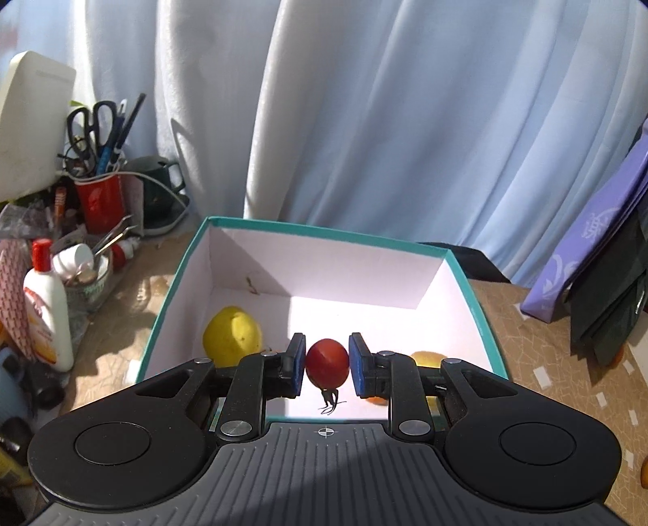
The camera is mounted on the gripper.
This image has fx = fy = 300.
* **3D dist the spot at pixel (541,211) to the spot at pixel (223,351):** 63.3 centimetres.
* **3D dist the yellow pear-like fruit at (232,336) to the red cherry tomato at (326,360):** 16.1 centimetres.
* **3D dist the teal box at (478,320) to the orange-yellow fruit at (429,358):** 6.4 centimetres.
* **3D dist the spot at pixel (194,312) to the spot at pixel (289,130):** 27.8 centimetres.
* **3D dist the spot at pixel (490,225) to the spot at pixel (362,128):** 35.1 centimetres.
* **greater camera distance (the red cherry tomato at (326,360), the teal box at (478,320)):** The teal box.
